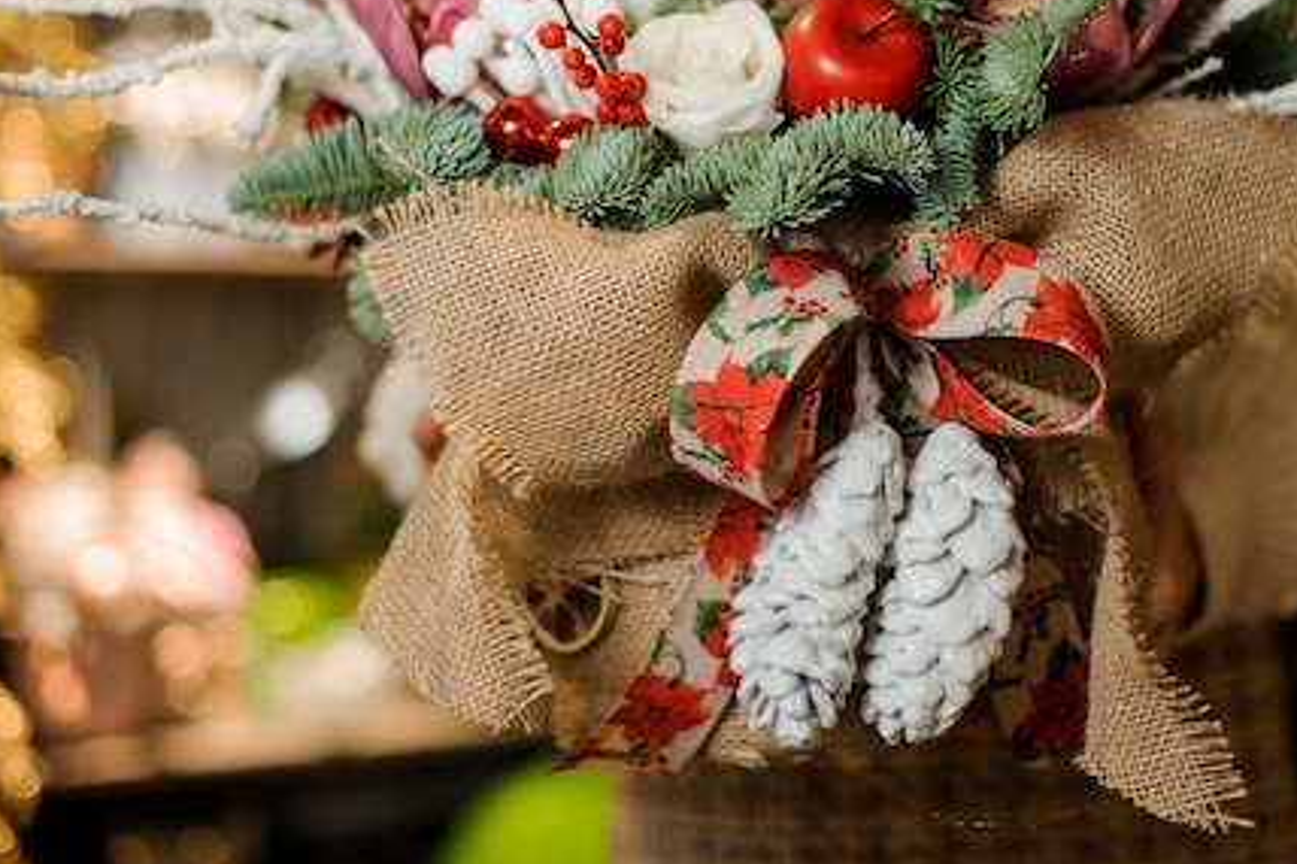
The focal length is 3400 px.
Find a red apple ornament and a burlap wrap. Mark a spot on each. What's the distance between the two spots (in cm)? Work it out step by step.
Red apple ornament: pixel (856, 53), depth ≈ 131.0 cm
Burlap wrap: pixel (625, 328), depth ≈ 130.0 cm
Offset in the image plane ≈ 13.8 cm
Depth offset = 131.0 − 130.0 = 1.0 cm
Straight-line distance = √(offset in the image plane² + depth offset²) = √(13.8² + 1.0²) = 13.8 cm
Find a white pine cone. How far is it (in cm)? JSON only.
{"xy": [943, 589], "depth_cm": 129.0}
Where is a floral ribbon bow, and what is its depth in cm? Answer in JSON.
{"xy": [789, 407], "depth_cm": 130.3}
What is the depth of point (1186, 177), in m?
1.373
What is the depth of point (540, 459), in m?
1.330
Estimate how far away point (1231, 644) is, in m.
1.708
